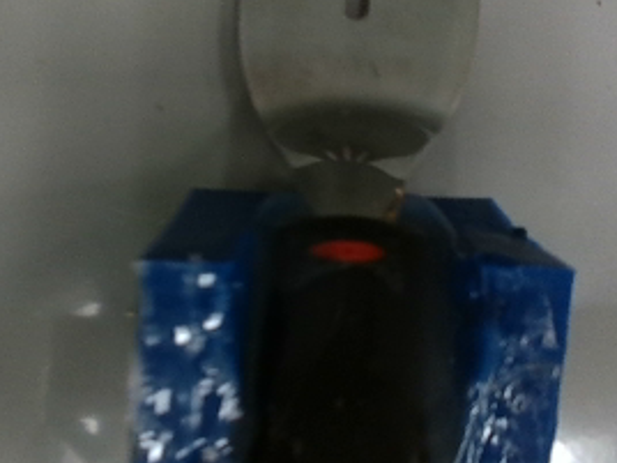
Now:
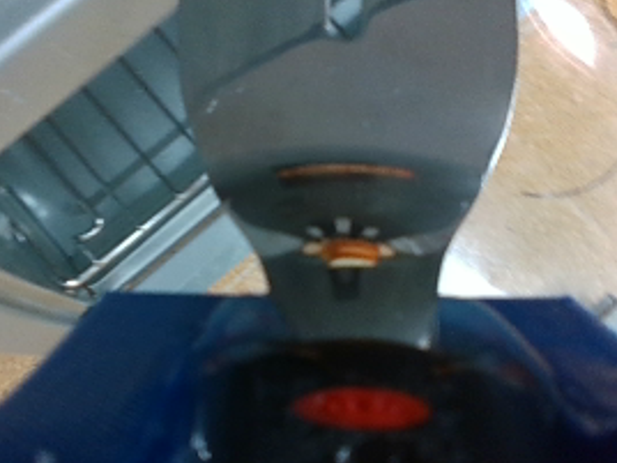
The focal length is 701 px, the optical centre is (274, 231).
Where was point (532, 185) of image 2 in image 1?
out of view
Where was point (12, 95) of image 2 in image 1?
out of view
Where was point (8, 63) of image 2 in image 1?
out of view
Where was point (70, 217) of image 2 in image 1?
out of view
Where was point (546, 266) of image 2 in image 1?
out of view
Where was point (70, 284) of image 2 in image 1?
out of view
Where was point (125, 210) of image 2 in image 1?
out of view
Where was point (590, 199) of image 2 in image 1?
out of view
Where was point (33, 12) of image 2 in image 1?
out of view
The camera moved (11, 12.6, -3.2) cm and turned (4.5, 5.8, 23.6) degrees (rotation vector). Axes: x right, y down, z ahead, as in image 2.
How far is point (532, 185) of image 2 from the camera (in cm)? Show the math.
Same point in image 1: out of view, so can't triangulate
Depth ≈ 40.6 cm
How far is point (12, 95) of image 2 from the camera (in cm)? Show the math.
Same point in image 1: out of view, so can't triangulate
Depth ≈ 16.3 cm
